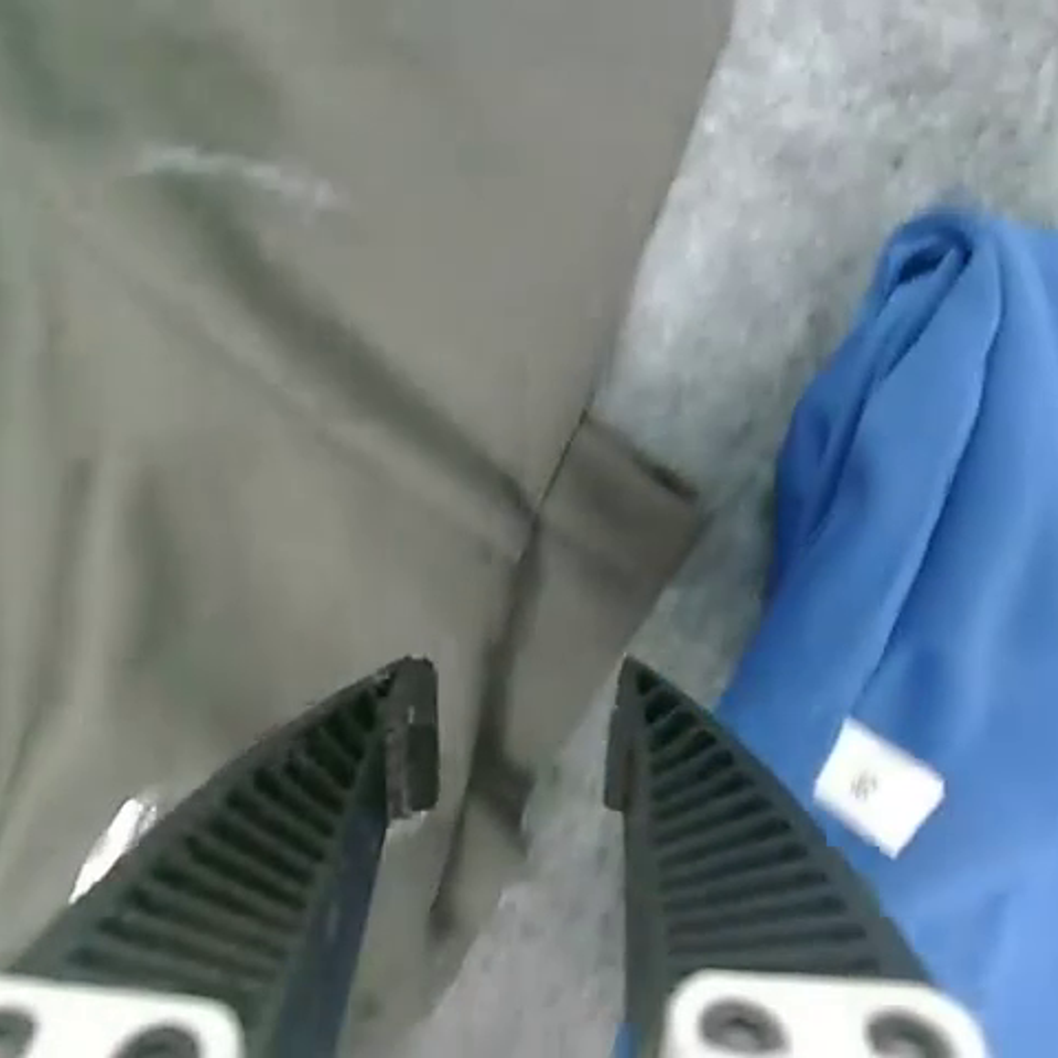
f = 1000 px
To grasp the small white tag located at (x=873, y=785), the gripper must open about 1.9cm.
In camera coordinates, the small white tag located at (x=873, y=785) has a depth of 16.0cm.
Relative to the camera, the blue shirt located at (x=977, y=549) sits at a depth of 15.1cm.
